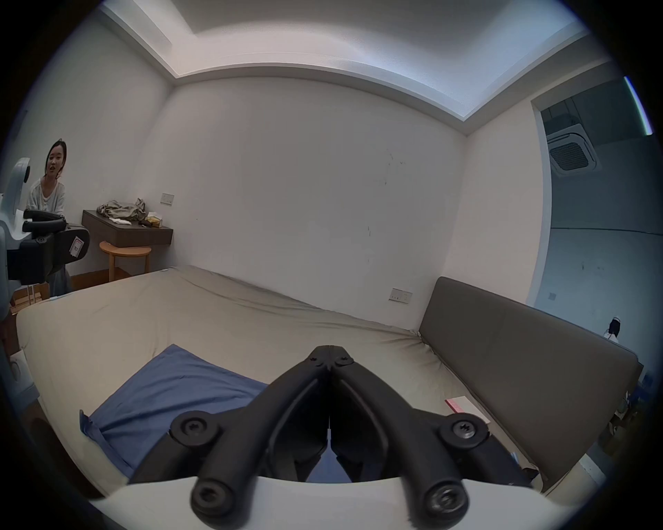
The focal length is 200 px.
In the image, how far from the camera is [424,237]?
140.6 cm

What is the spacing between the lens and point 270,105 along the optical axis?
124.5 cm

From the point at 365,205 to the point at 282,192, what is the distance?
617mm

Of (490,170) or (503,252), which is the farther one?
(490,170)

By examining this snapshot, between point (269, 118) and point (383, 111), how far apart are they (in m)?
0.945

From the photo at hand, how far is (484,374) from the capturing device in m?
0.661

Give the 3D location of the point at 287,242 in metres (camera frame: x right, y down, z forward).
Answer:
(-0.321, -0.165, 1.395)

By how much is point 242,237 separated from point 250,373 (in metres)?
1.070

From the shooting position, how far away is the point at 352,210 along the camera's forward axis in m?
1.375

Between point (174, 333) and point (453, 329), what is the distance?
1.461 m

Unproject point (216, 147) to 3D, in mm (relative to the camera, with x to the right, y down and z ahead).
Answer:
(-976, -1002, 1282)

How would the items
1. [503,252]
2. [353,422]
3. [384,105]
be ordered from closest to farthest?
1. [353,422]
2. [503,252]
3. [384,105]

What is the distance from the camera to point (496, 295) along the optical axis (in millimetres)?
785

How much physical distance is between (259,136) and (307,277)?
120.8 centimetres

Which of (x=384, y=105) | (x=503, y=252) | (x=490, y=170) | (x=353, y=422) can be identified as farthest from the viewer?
(x=384, y=105)

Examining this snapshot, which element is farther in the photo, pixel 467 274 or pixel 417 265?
pixel 417 265

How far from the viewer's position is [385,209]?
1377mm

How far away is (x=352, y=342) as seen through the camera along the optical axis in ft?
3.415

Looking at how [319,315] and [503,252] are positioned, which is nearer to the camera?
[503,252]

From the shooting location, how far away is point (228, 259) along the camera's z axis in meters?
1.402

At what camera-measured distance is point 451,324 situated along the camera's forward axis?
106.6cm

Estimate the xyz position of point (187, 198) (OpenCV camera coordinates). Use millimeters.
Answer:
(-1240, -580, 1330)

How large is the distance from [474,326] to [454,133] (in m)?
1.642
